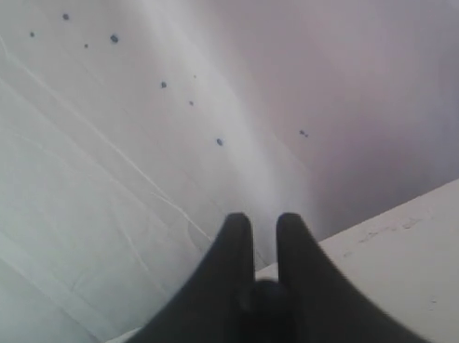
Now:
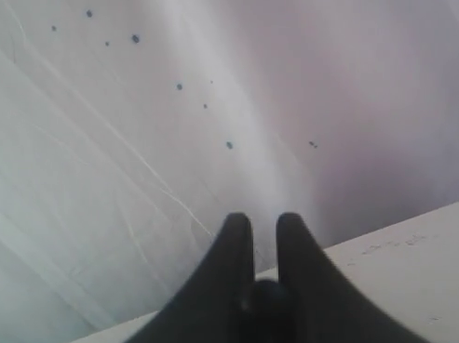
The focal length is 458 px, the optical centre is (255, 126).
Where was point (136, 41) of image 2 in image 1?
[115, 41]
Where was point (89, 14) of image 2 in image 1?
[66, 17]
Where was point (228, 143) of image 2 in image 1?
[218, 140]
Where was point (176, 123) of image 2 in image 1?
[163, 123]
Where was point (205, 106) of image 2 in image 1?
[190, 103]
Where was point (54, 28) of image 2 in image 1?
[32, 34]
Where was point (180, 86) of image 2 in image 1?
[163, 85]
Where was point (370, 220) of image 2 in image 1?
[369, 210]
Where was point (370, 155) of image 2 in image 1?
[362, 141]
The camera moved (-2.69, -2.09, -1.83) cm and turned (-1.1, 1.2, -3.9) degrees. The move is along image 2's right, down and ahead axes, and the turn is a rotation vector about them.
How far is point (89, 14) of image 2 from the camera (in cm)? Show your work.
Same point in image 1: (66, 17)
Lens distortion: small
Without the rotation = (66, 17) rotated by (1.1, -1.2, 3.9) degrees = (62, -6)
Shift in x = 62 - 89 = -27 px
Pixels from centre = 62 - 255 = -193 px
Depth = (focal length * move right - pixels from centre * move ahead) / shift = (458 * (-2.69) - (-193) * (-1.83)) / (-27) = (-1232.02 - 353.19) / (-27) = -1585.21 / (-27) = 58.7 cm
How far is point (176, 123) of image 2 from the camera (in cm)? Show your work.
Same point in image 1: (163, 123)
Lens distortion: small
Without the rotation = (163, 123) rotated by (1.1, -1.2, 3.9) degrees = (154, 108)
Shift in x = 154 - 176 = -22 px
Pixels from centre = 154 - 255 = -101 px
Depth = (focal length * move right - pixels from centre * move ahead) / shift = (458 * (-2.69) - (-101) * (-1.83)) / (-22) = (-1232.02 - 184.83) / (-22) = -1416.85 / (-22) = 64.4 cm
